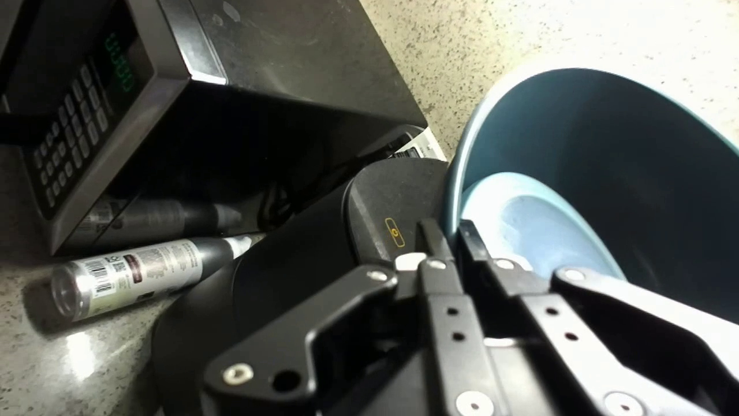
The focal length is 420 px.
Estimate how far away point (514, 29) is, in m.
0.482
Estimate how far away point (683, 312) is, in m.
0.105
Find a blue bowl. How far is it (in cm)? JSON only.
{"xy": [612, 156], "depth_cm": 23.5}
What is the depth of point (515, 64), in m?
0.484
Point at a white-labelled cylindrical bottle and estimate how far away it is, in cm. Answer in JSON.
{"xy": [150, 274], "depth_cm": 40.8}
